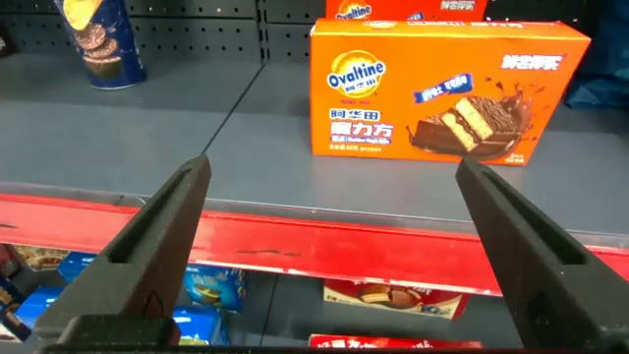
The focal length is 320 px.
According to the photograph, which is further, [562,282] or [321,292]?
[321,292]

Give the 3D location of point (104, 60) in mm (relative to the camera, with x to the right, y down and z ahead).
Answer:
(-238, -133, 364)

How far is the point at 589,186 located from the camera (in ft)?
0.80

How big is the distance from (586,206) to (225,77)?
1.287 feet

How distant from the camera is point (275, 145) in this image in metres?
0.29

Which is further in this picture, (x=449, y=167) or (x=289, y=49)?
(x=289, y=49)

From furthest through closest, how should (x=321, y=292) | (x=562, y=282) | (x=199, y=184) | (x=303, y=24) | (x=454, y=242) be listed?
(x=321, y=292)
(x=303, y=24)
(x=454, y=242)
(x=199, y=184)
(x=562, y=282)

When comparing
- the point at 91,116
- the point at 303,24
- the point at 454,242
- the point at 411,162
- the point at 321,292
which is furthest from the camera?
the point at 321,292

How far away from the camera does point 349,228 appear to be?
0.721 feet

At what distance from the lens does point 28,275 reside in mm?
646

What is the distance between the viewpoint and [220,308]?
60.1 cm

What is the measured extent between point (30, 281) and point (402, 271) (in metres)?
0.76

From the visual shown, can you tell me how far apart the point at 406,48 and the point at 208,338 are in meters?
0.45

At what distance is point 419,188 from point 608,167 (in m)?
0.17

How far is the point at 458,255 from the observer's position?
21.5 centimetres

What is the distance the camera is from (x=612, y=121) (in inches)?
12.60

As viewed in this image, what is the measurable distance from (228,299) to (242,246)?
40.2 centimetres

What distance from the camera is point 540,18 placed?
39.6 cm

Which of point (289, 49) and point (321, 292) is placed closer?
point (289, 49)

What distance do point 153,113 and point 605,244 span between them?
40.1 centimetres

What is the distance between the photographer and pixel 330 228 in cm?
22.1

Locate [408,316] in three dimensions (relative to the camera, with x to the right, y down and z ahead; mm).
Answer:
(178, 261, 598)

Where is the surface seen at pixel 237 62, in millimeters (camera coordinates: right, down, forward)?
(-108, -163, 458)
